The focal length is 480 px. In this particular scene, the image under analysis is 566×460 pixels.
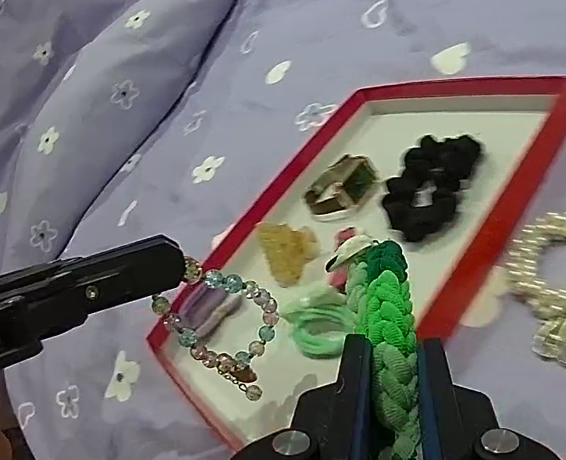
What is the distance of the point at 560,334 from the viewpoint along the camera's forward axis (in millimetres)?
179

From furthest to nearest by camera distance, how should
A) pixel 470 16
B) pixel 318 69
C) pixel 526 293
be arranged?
pixel 318 69
pixel 470 16
pixel 526 293

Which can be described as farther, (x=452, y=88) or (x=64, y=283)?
(x=452, y=88)

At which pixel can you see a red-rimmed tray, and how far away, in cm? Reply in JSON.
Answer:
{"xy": [503, 252], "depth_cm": 22.9}

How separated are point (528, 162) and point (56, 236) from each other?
0.641 m

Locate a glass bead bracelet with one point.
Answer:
[222,322]

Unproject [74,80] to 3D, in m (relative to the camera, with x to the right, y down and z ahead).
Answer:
(-0.354, -0.239, 0.716)

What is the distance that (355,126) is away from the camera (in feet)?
1.365

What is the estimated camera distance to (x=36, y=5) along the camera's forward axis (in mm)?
761

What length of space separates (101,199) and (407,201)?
52.9 centimetres

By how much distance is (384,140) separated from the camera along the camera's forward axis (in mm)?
378

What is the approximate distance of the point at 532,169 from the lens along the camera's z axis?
0.234 meters

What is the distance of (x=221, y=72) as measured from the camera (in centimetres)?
69.9

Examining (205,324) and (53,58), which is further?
(53,58)

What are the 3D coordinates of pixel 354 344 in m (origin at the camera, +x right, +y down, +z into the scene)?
(0.017, 0.028, 0.113)

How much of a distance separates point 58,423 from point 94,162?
1.290 ft

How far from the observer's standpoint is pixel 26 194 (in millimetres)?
662

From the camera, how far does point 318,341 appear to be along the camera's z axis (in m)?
0.265

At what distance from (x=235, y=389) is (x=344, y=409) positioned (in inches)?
8.51

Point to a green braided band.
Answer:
[390,338]
